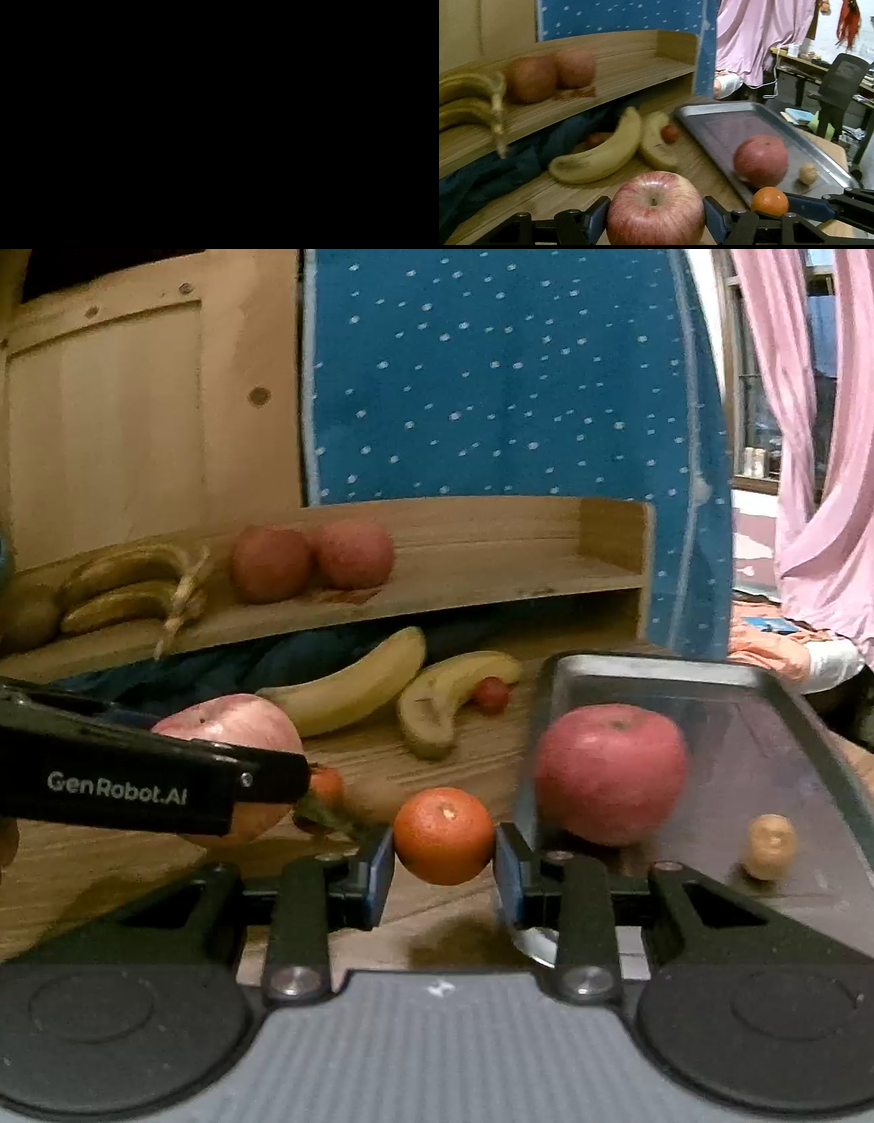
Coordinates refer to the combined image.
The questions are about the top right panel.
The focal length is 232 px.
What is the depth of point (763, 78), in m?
1.91
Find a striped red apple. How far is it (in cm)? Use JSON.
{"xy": [655, 216], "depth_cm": 11.6}
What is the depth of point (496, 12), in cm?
21.8
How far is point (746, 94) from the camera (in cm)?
208.4
